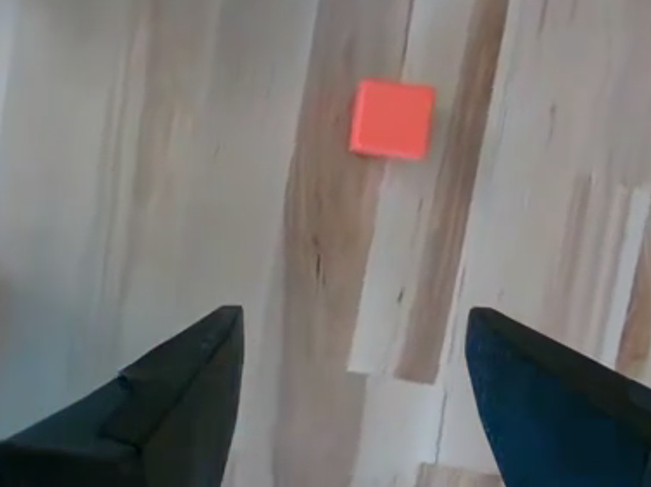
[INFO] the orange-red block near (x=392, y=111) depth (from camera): 23.6cm.
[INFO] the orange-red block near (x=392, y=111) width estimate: 3.2cm.
